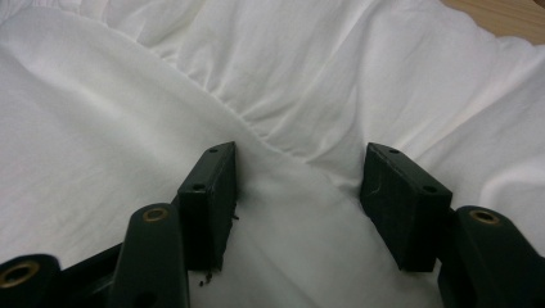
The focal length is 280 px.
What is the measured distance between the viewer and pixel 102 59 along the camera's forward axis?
0.177 m

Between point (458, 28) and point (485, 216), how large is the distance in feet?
0.400

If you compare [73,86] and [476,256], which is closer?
[476,256]

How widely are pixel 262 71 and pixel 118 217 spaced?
0.095 metres

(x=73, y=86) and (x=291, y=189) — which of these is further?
(x=73, y=86)

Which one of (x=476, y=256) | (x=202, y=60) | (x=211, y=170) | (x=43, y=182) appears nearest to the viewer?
(x=476, y=256)

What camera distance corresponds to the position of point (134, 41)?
0.592ft

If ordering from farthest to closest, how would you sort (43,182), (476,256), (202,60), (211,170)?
(202,60)
(43,182)
(211,170)
(476,256)

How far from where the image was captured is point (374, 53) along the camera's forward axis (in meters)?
0.133

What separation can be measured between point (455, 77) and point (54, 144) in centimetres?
19.4

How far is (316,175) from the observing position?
0.392 feet

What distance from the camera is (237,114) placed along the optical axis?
135mm

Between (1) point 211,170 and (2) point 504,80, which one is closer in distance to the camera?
(1) point 211,170

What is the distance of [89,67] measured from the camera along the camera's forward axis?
17.5 centimetres

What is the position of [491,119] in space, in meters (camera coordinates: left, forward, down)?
(-0.103, 0.129, -0.016)

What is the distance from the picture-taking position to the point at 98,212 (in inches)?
4.13

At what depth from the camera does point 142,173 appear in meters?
0.118

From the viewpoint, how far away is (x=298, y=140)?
12.5 cm

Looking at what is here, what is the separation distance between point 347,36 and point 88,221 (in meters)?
0.141

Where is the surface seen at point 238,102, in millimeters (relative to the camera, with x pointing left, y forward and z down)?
(16, 139, -26)

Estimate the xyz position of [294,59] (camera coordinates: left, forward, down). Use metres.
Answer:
(-0.012, 0.143, -0.049)

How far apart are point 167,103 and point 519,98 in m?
0.179
